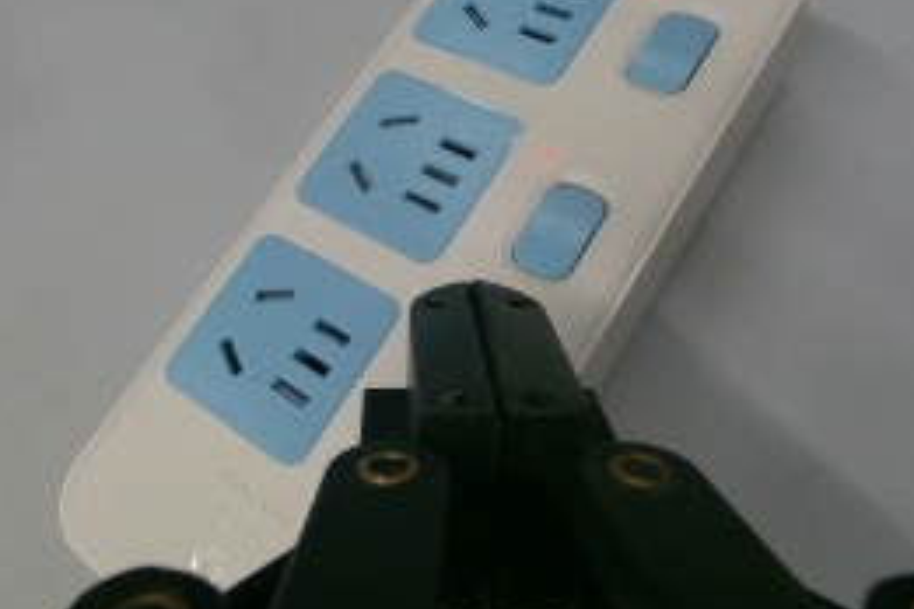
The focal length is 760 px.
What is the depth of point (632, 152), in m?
0.13
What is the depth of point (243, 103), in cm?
20.3
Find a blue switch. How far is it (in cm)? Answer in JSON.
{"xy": [558, 229], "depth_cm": 13.2}
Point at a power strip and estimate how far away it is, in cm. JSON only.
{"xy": [513, 162], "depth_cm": 13.9}
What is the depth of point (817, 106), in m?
0.16
